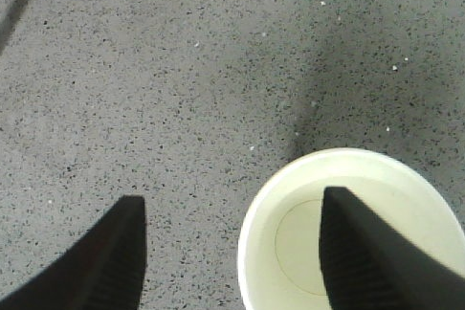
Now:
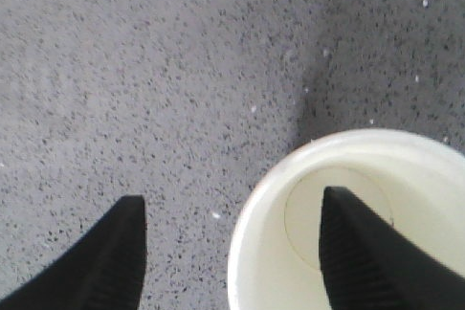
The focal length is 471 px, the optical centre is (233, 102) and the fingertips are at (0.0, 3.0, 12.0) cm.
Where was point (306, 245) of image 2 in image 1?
[293, 269]
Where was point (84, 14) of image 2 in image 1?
[112, 62]
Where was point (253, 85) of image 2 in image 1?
[252, 128]
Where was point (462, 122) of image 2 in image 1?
[425, 167]
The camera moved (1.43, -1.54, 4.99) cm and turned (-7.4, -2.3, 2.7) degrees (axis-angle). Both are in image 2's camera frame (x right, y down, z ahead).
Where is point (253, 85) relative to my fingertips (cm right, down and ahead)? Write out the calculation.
Same point in image 1: (252, 128)
Lens distortion: small
With the camera's turn undone = (252, 128) rotated by (7.4, 2.3, -2.7) degrees = (271, 66)
Disparity in y = 66 - 85 = -19 px
Pixels from centre = 66 - 102 = -36 px
Depth = (focal length · move down - pixels from centre · move ahead) / disparity = (471 · (-1.54) - (-36) · 4.99) / (-19) = (-725.34 - (-179.64)) / (-19) = -545.7 / (-19) = 28.7 cm
Right of the camera = (x - centre x) · depth / focal length = (253 - 233) · 28.7 / 471 = 1.2 cm
Down from the camera = (y - centre y) · depth / focal length = (85 - 102) · 28.7 / 471 = -1.0 cm
From the fingertips = (right, down, depth) - fingertips = (1.2, -1.0, 28.7) - (0.0, 3.0, 12.0) = (1.2, -4.0, 16.7) cm
Would the fingertips close on that exact spot? no
